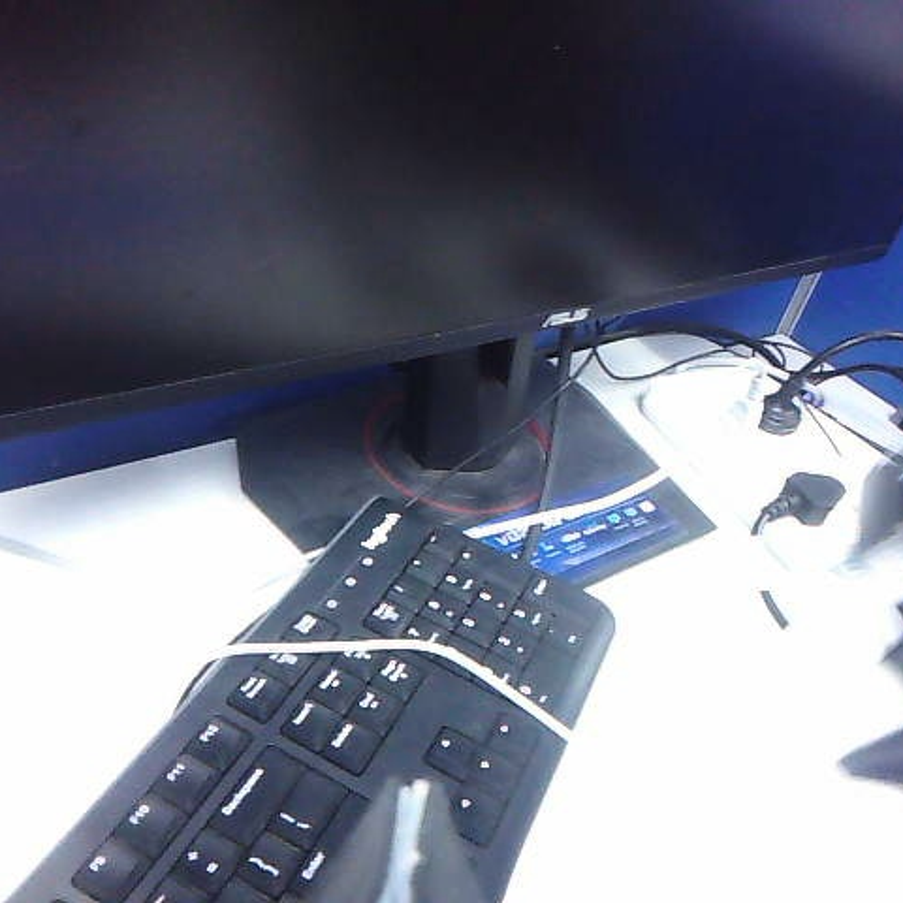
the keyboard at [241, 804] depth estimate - 32.1 centimeters.
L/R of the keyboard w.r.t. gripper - Left.
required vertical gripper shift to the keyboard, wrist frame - Down 19.1 centimeters.
